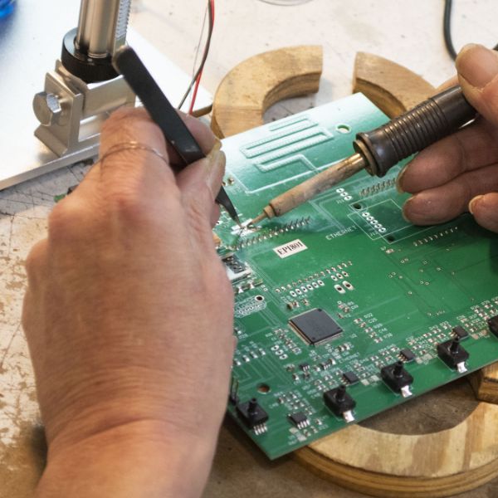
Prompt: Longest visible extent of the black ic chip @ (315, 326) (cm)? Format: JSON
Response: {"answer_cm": 2.1}

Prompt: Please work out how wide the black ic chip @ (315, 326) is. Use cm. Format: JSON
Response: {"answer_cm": 1.4}

